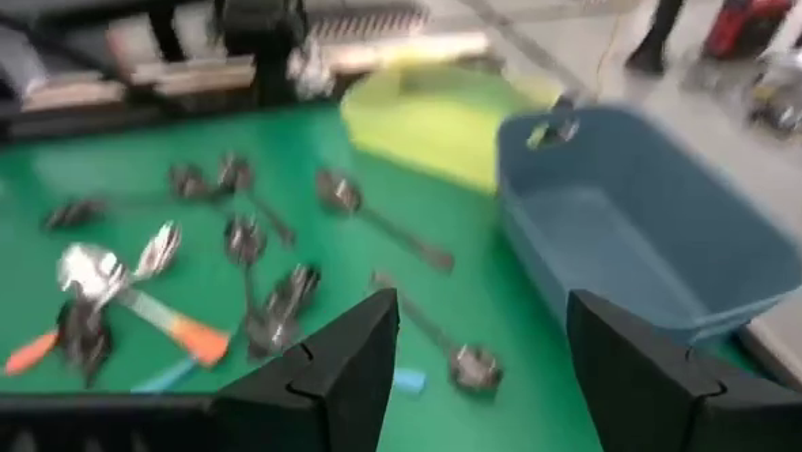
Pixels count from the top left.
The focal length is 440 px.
Operator: A gripper heading camera-left to come level with the orange handle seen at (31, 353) halts here. Which error is this, stopped short or overshot?
Robot: stopped short
Operator: Would the test x < width / 2 evaluate to true for the orange handle?
Robot: yes
